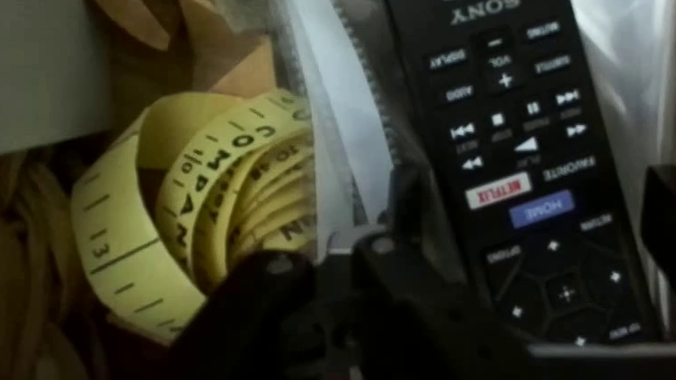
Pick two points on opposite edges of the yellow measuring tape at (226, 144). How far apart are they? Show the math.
Physical span ≈ 5.6 cm
Opposite edges: (86, 274), (308, 120)
Apparent span = √((308 − 86)² + (274 − 120)²) = 270 px
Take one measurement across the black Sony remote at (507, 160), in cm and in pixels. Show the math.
Physical span ≈ 4.3 cm
Opposite edges: (438, 179), (605, 134)
Apparent span = √((605 − 438)² + (179 − 134)²) = 173 px
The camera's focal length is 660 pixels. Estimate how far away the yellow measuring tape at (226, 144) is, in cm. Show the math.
Depth = focal length × physical span ÷ apparent span = 660 × 5.6 ÷ 270 = 13.7 cm
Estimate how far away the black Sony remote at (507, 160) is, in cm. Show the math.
Depth = focal length × physical span ÷ apparent span = 660 × 4.3 ÷ 173 = 16.4 cm
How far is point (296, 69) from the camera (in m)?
0.151
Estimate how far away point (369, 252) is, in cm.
12.0
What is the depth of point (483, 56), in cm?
15.4
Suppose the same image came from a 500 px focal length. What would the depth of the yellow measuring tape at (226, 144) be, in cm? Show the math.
Depth = focal length × physical span ÷ apparent span = 500 × 5.6 ÷ 270 = 10.4 cm
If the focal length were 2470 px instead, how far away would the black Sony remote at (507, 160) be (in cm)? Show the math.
Depth = focal length × physical span ÷ apparent span = 2470 × 4.3 ÷ 173 = 61.4 cm
